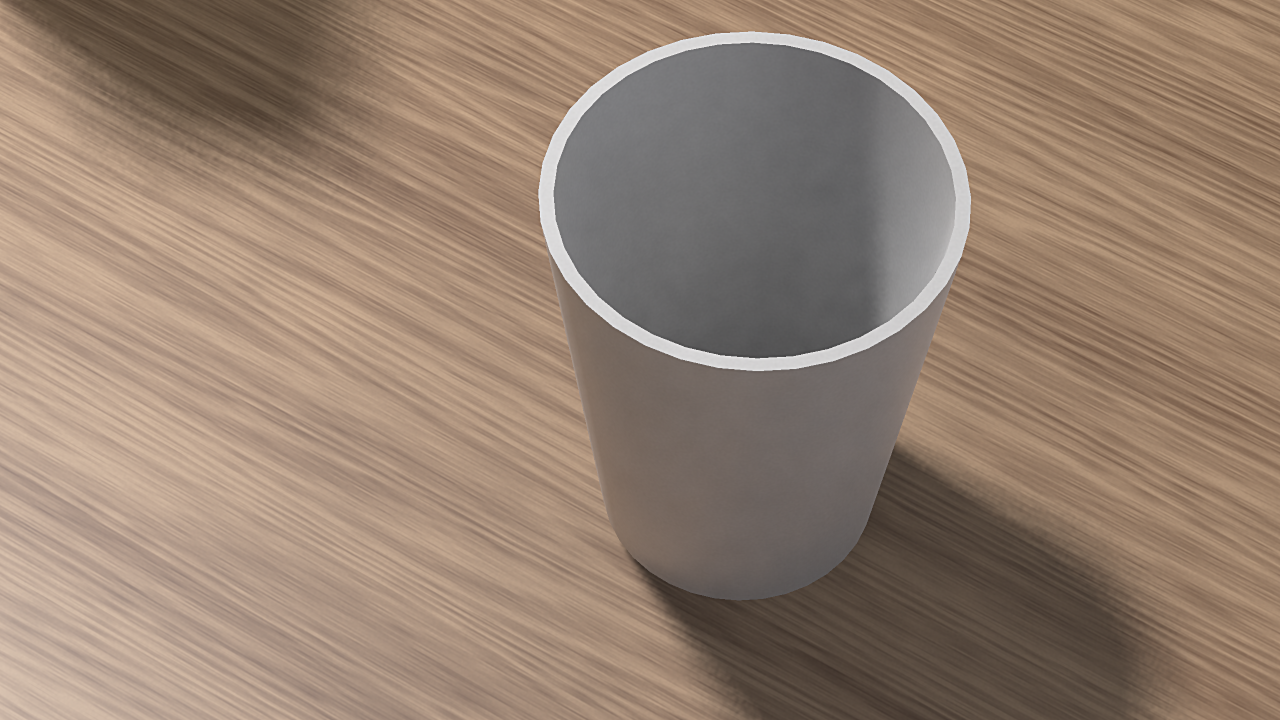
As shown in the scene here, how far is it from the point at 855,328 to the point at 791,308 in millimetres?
17

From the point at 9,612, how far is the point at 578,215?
0.507 feet

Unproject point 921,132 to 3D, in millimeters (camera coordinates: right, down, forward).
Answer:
(57, -46, 713)

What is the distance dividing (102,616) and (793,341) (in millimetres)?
163

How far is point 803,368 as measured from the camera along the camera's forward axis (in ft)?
2.211

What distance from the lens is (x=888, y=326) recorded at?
679 mm

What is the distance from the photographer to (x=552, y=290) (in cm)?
81.3

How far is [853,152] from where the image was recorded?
73.4 cm

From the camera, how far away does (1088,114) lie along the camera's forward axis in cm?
84.6

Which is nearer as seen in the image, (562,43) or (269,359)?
(269,359)

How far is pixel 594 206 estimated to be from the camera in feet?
2.393

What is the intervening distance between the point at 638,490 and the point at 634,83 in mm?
85

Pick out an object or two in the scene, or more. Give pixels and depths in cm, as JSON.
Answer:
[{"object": "cup", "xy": [749, 259], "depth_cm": 76.7}]

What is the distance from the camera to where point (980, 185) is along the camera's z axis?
0.833 meters

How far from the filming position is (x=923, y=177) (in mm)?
717

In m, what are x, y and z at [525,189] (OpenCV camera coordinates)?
(-0.027, -0.040, 0.830)

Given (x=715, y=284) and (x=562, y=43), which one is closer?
(x=715, y=284)

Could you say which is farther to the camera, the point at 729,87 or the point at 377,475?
the point at 377,475
